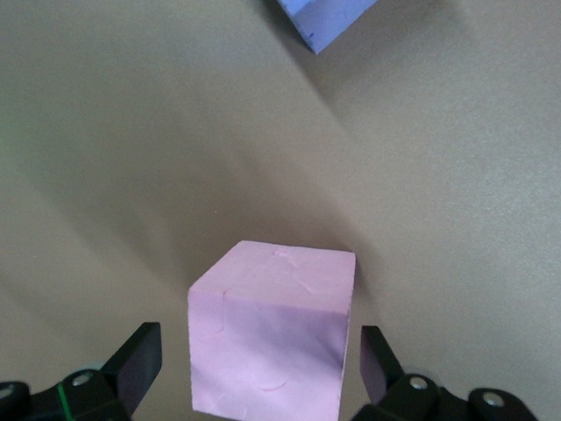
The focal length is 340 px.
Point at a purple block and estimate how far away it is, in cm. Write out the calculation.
Pixel: (269, 309)
Endpoints: (188, 324), (346, 341)
Apparent size = sqrt((346 - 188)**2 + (341 - 324)**2) = 159 px
Actual size ~ 6.1 cm
Depth = focal length * actual size / apparent size = 340 * 6.1 / 159 = 13.0 cm
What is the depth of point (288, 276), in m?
0.143
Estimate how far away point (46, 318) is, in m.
0.237
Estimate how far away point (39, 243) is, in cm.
22.1
